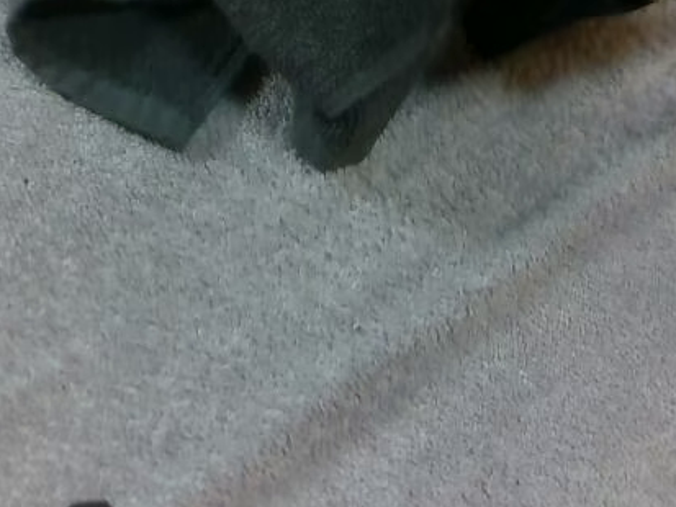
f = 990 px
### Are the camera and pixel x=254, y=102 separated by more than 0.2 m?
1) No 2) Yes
2

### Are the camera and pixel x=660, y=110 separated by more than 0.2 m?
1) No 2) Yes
2

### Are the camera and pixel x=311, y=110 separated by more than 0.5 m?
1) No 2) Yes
1

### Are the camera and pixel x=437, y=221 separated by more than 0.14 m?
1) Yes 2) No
1

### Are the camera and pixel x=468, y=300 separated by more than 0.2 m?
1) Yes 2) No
1

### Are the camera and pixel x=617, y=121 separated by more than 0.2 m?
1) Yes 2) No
1

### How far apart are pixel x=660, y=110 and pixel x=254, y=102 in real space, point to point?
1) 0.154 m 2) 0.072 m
1

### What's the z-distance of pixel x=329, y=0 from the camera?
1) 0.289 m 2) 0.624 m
1

